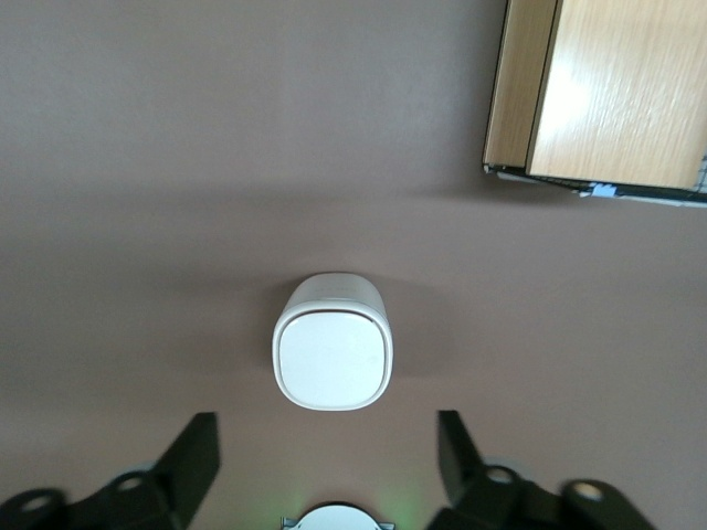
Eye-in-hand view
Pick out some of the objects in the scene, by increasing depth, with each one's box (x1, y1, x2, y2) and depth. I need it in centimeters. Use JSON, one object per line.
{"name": "light wooden cabinet", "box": [484, 0, 707, 189], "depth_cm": 37.6}
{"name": "white plastic container", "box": [273, 273, 393, 411], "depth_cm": 46.8}

